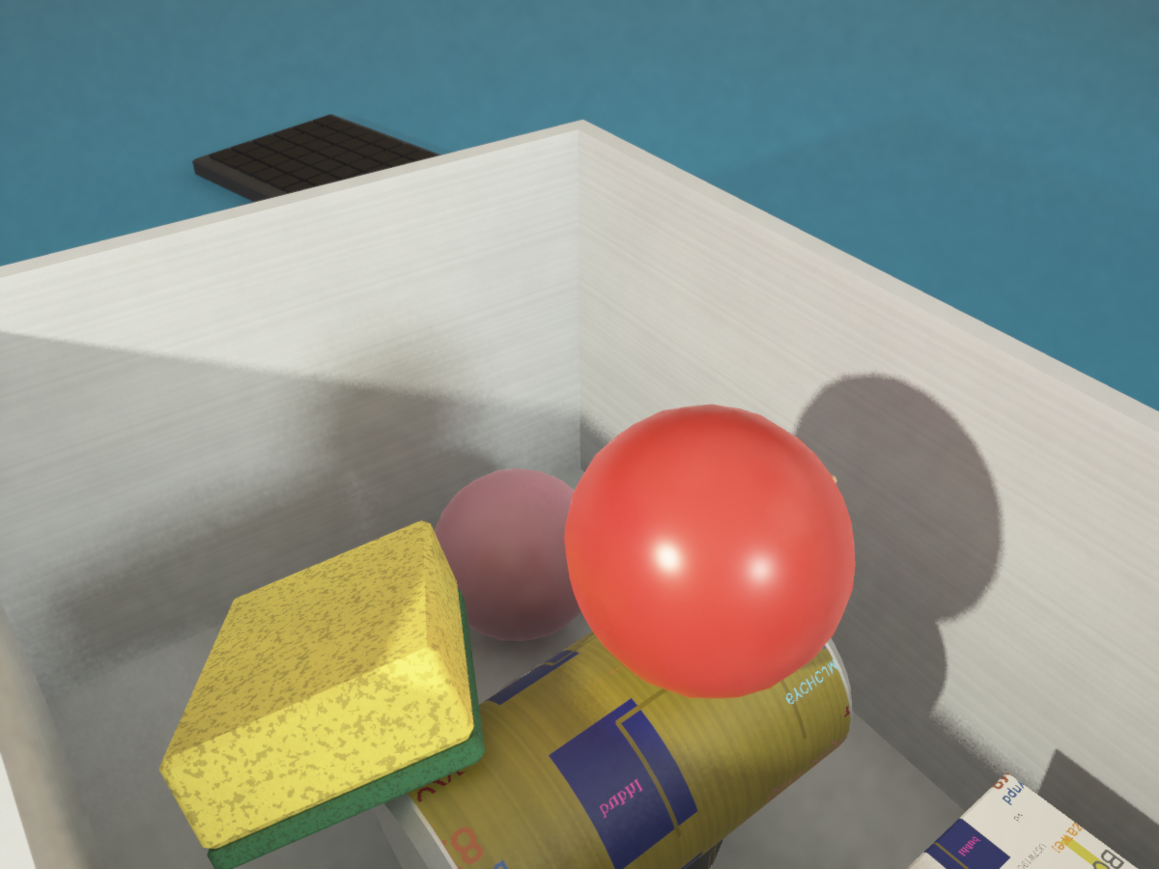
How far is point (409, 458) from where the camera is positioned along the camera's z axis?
445mm

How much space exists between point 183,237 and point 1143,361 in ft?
1.66

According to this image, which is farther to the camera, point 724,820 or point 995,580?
point 995,580

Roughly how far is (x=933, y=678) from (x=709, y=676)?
0.15 m

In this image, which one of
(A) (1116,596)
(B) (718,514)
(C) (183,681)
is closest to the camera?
(B) (718,514)

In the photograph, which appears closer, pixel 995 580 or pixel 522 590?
pixel 995 580

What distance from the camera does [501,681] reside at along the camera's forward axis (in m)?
0.41

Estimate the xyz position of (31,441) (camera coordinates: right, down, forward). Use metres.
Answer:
(-0.179, 0.002, 0.347)

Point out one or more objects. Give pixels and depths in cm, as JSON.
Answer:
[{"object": "sponge", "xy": [327, 699], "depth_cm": 24.5}]

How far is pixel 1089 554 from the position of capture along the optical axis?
28.0 cm

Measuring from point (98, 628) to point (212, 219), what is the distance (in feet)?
0.53

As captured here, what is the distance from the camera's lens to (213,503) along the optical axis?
1.312ft

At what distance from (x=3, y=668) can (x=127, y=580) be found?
0.449 feet

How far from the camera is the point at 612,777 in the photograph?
0.26 m

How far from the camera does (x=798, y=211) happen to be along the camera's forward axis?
748mm

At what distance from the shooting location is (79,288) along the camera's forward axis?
332 millimetres

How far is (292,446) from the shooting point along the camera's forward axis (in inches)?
16.05

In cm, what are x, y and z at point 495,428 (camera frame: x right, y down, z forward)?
(-3.7, -0.3, 46.5)
